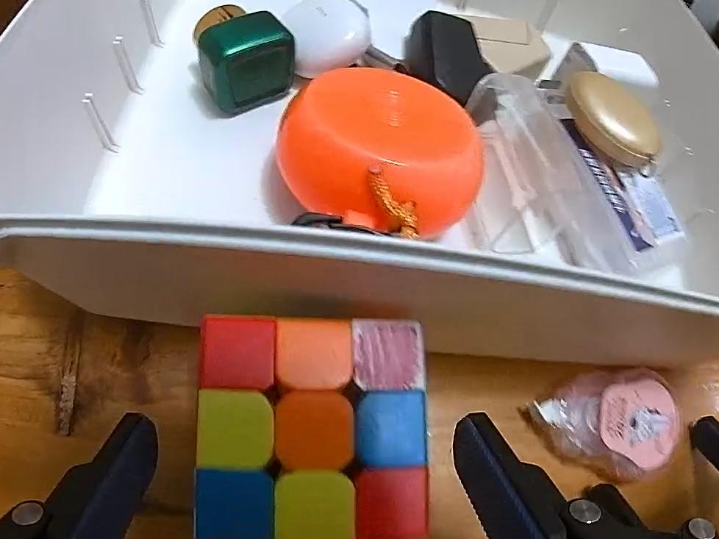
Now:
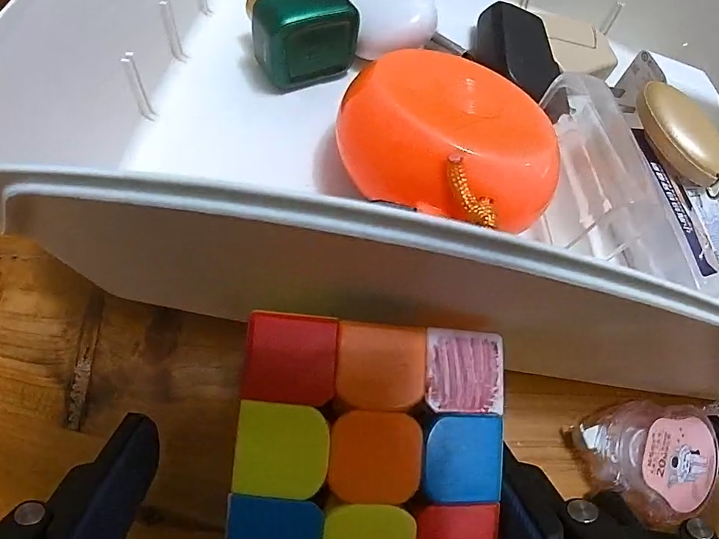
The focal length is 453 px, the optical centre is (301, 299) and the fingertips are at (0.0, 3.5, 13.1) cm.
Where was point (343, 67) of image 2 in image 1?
[284, 87]
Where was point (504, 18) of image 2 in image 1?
[433, 28]
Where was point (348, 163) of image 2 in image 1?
[288, 180]
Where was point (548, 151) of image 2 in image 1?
[471, 152]
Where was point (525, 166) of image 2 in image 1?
[447, 169]
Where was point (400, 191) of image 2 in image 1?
[332, 202]
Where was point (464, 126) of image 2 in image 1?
[388, 138]
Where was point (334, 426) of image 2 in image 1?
[277, 407]
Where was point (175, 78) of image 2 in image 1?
[132, 109]
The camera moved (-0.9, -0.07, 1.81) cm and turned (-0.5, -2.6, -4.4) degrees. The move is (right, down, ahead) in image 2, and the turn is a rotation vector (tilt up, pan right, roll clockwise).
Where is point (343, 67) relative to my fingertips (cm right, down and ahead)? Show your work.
In image 1: (284, 87)
Lens distortion: too large to triangulate
Estimated depth ~ 16.8 cm
Right of the camera ~ 1.7 cm
Down from the camera ~ -9.5 cm
Offset = (right, down, depth) - fingertips = (1.7, -9.5, 16.8) - (0.0, 3.5, 13.1) = (1.7, -13.0, 3.7) cm
Between the fingers? no
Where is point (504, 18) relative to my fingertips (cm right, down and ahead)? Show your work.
In image 1: (433, 28)
Lens distortion: too large to triangulate
Estimated depth ~ 15.2 cm
Right of the camera ~ 8.7 cm
Down from the camera ~ -12.0 cm
Offset = (right, down, depth) - fingertips = (8.7, -12.0, 15.2) - (0.0, 3.5, 13.1) = (8.7, -15.5, 2.1) cm
Between the fingers? no
